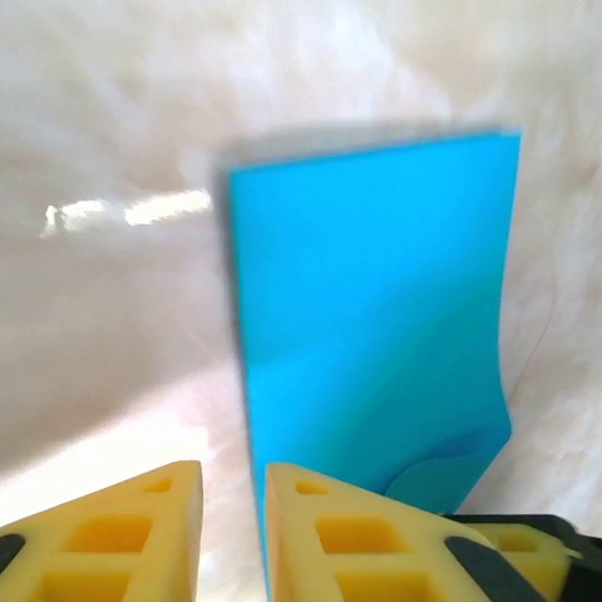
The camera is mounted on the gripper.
Image vertical correction to aim the fingers at the creased teal-blue paper sheet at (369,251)	up
the creased teal-blue paper sheet left-right relation to gripper	right
remaining stroke from fingertips to the creased teal-blue paper sheet	5.2 centimetres
